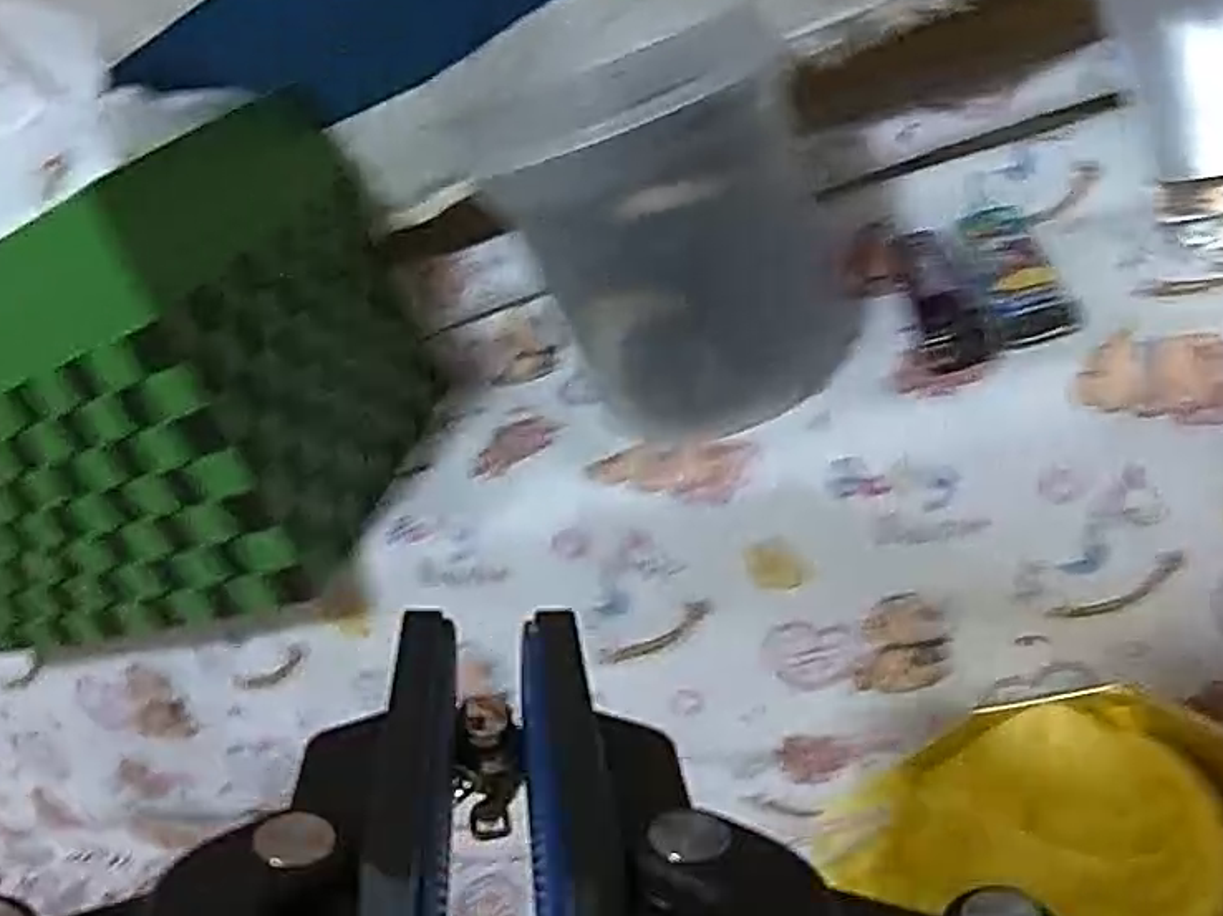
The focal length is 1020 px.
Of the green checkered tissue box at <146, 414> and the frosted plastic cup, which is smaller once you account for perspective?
The frosted plastic cup
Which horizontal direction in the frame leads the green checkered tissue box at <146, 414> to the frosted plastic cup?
Right
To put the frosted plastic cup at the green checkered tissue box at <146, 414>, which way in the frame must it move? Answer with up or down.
Down
